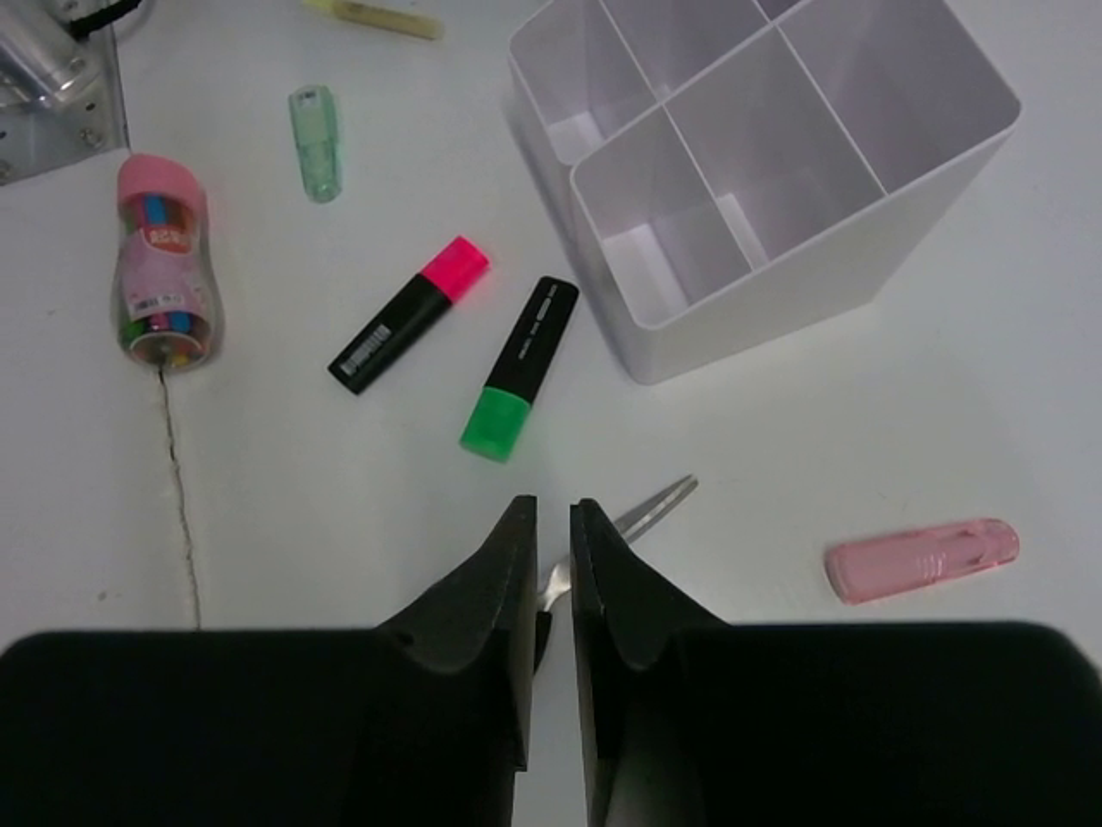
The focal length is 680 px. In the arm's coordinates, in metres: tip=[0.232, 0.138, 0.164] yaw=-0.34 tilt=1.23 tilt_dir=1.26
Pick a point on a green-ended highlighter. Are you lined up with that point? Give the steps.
Green-ended highlighter: at (520, 366)
Where the gripper would land if lowered vertically: (590, 609)
Gap right in the image ~ -0.032 m
Gap up in the image ~ 0.120 m
Image right, in the arm's axes = (cos(yaw), sin(yaw)) = (cos(-0.34), sin(-0.34)) = (0.943, -0.333)
Image up, in the arm's axes = (-sin(yaw), cos(yaw)) = (0.333, 0.943)
Move = gap right * image right + gap up * image up = -0.032 * (0.943, -0.333) + 0.120 * (0.333, 0.943) = (0.010, 0.124) m
New position = tip + move = (0.232, 0.138) + (0.010, 0.124) = (0.242, 0.262) m
Length of the move = sqrt(0.010**2 + 0.124**2) = 0.124 m
Lined up (within 0.02 m)? 0.124 >= 0.02, so no
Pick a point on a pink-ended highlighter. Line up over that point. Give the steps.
Pink-ended highlighter: at (410, 314)
Where the gripper would land if lowered vertically: (590, 609)
Gap right in the image ~ -0.092 m
Gap up in the image ~ 0.154 m
Image right, in the arm's axes = (cos(yaw), sin(yaw)) = (cos(-0.34), sin(-0.34)) = (0.943, -0.333)
Image up, in the arm's axes = (-sin(yaw), cos(yaw)) = (0.333, 0.943)
Move = gap right * image right + gap up * image up = -0.092 * (0.943, -0.333) + 0.154 * (0.333, 0.943) = (-0.035, 0.176) m
New position = tip + move = (0.232, 0.138) + (-0.035, 0.176) = (0.197, 0.314) m
Length of the move = sqrt((-0.035)**2 + 0.176**2) = 0.179 m
Lined up before moving (within 0.02 m)? 0.179 >= 0.02, so no
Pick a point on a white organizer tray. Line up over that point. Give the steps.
White organizer tray: at (810, 278)
Where the gripper would land if lowered vertically: (590, 609)
Gap right in the image ~ 0.103 m
Gap up in the image ~ 0.131 m
Image right, in the arm's axes = (cos(yaw), sin(yaw)) = (cos(-0.34), sin(-0.34)) = (0.943, -0.333)
Image up, in the arm's axes = (-sin(yaw), cos(yaw)) = (0.333, 0.943)
Move = gap right * image right + gap up * image up = 0.103 * (0.943, -0.333) + 0.131 * (0.333, 0.943) = (0.141, 0.089) m
New position = tip + move = (0.232, 0.138) + (0.141, 0.089) = (0.373, 0.227) m
Length of the move = sqrt(0.141**2 + 0.089**2) = 0.167 m
Lined up before moving (within 0.02 m)? 0.167 >= 0.02, so no
